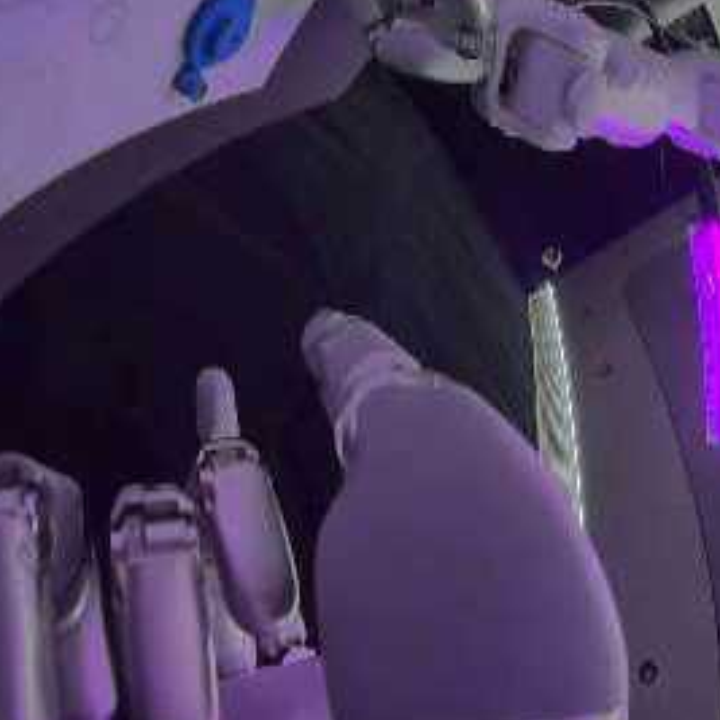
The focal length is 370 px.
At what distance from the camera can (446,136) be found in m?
2.612

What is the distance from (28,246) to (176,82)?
14.9 centimetres

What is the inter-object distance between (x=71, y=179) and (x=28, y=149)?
0.086 meters

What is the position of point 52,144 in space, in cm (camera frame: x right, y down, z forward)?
(-17.6, -11.5, 15.8)

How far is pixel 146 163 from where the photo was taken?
1.013ft

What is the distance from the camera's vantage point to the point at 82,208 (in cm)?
24.5

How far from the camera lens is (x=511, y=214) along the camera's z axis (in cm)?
279.0

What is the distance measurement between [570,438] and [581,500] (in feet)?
1.234

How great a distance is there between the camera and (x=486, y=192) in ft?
9.019

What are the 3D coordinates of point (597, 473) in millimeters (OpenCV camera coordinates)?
(1303, 432, 1717)

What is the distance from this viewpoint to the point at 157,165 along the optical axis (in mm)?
328

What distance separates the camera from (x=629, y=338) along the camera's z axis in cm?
205.6

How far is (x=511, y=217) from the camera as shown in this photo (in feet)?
9.179

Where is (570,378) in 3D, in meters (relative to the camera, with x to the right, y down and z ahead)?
(1.399, 0.052, 2.226)

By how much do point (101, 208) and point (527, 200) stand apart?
305.7 cm

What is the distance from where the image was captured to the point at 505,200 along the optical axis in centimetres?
275.7

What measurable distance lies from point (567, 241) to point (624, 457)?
5.435 feet
